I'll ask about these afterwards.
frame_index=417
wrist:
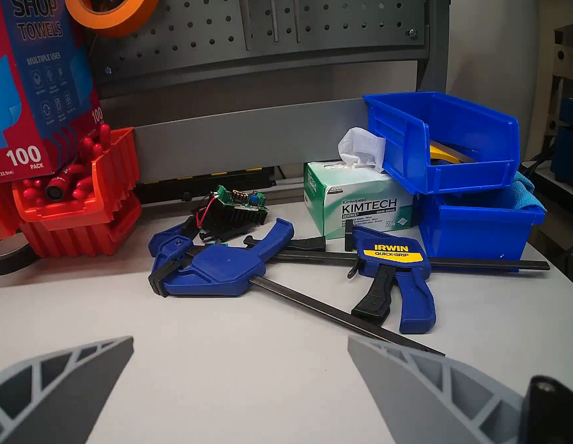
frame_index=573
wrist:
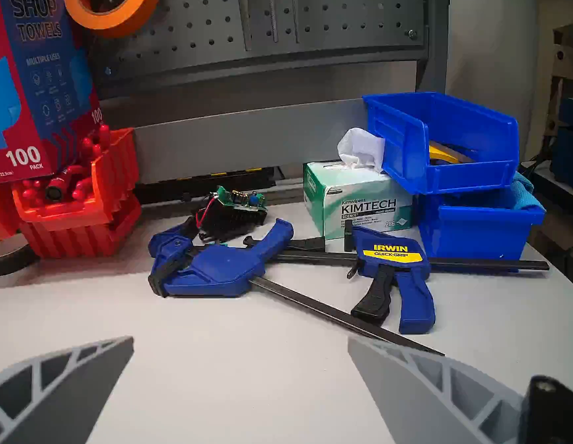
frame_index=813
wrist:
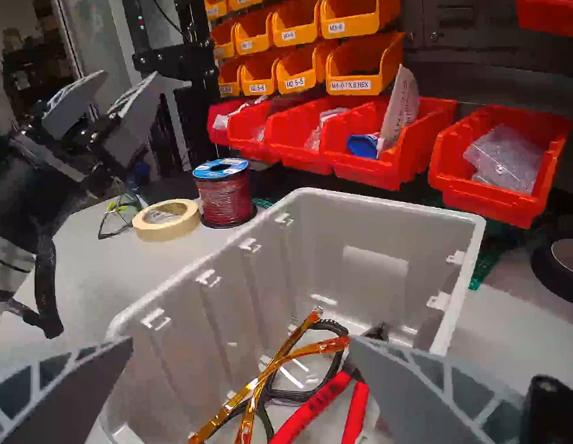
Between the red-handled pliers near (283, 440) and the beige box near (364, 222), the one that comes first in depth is the red-handled pliers.
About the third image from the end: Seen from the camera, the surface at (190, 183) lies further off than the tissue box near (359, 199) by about 169 millimeters.
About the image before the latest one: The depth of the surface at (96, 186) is 302 millimeters.
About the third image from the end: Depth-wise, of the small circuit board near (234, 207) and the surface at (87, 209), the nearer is the surface at (87, 209).
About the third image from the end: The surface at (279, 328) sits 297 millimeters from the camera.
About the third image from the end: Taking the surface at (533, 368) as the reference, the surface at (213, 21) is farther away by 169 millimeters.
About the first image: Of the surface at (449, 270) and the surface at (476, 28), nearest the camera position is the surface at (449, 270).
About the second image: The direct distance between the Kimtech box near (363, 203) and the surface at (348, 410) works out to 258 millimeters.
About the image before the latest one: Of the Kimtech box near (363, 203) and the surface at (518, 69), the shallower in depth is the Kimtech box near (363, 203).
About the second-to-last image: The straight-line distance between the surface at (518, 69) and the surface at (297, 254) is 594 millimeters.
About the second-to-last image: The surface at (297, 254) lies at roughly 379 millimeters from the camera.
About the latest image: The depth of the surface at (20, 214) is 189 millimeters.
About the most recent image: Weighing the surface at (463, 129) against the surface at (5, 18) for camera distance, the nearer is the surface at (463, 129).
